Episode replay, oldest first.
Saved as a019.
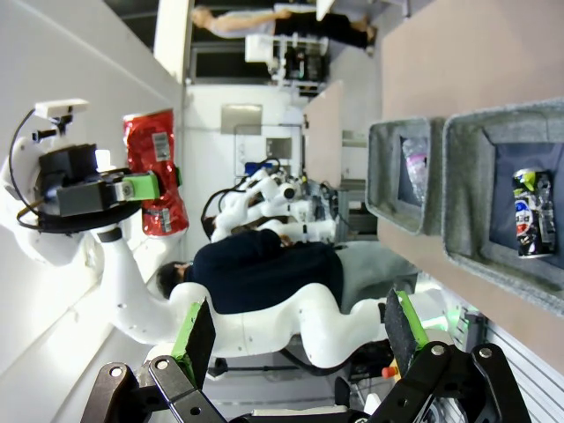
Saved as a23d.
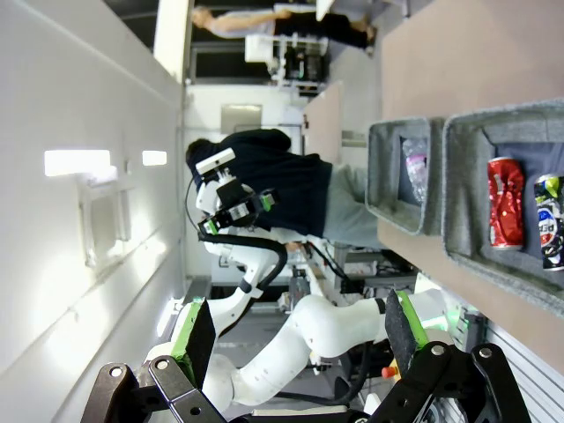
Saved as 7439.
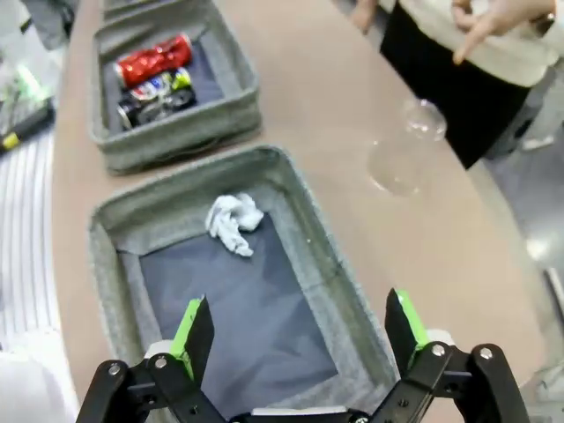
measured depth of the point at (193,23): 50.2 cm.
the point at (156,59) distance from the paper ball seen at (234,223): 31.8 cm.
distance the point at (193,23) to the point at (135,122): 25.5 cm.
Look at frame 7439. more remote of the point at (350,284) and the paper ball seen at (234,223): The paper ball seen at (234,223).
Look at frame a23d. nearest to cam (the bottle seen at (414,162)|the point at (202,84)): The bottle seen at (414,162).
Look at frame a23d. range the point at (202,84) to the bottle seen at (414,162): 613.1 cm.
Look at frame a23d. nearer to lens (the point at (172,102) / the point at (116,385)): The point at (116,385).
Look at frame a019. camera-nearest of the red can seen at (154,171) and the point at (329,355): The red can seen at (154,171).
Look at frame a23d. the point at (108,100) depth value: 275.5 cm.
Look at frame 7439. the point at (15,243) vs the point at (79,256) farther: The point at (15,243).
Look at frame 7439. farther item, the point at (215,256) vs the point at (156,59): The point at (156,59).
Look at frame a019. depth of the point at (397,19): 230.6 cm.
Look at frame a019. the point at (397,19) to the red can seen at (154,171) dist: 287.8 cm.
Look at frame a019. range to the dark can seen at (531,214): 31.5 cm.
